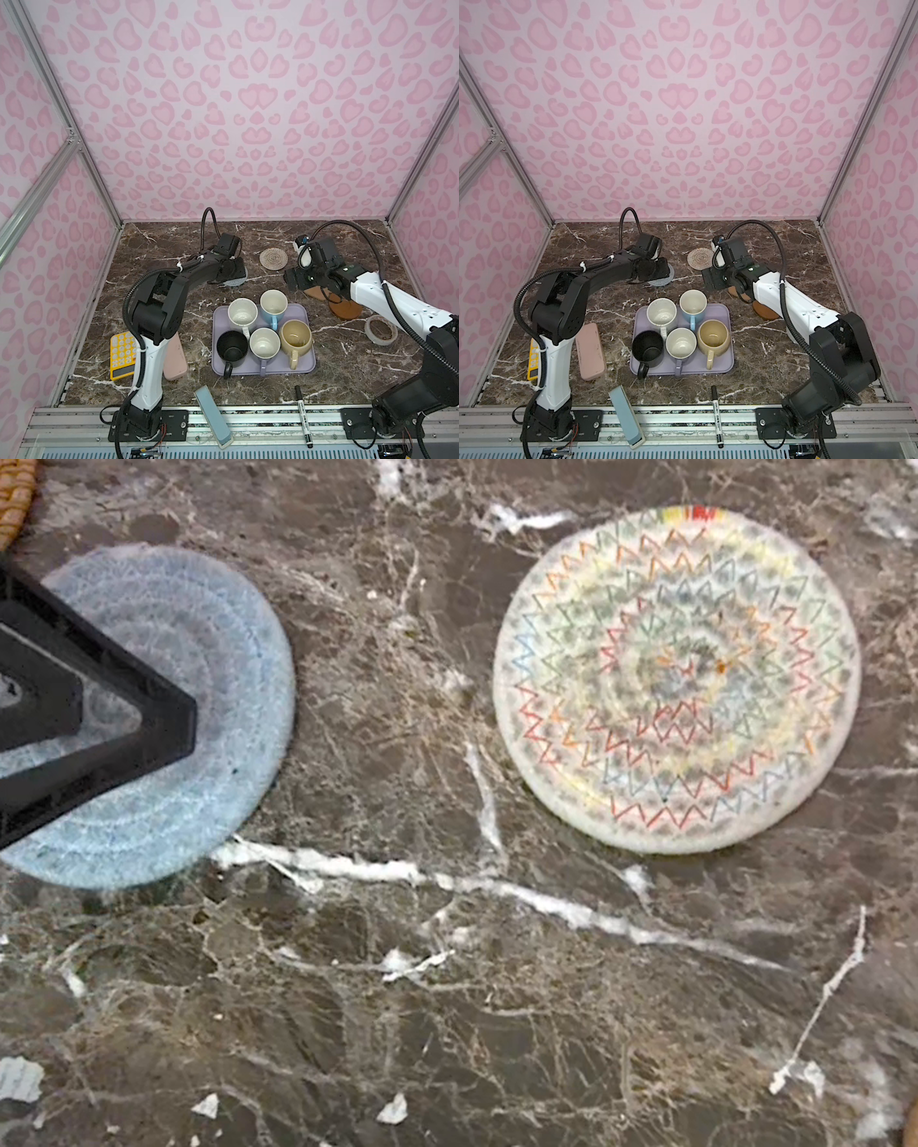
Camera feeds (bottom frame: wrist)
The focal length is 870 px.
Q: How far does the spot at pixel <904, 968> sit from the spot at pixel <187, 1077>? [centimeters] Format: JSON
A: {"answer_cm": 20.0}
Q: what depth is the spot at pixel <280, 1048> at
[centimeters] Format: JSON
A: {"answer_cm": 25.0}
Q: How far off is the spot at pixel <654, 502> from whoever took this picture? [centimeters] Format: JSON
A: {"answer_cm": 28.7}
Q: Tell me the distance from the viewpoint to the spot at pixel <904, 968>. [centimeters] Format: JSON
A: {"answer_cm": 21.6}
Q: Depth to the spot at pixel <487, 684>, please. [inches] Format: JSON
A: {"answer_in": 10.9}
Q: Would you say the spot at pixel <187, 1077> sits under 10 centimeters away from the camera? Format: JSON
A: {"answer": false}
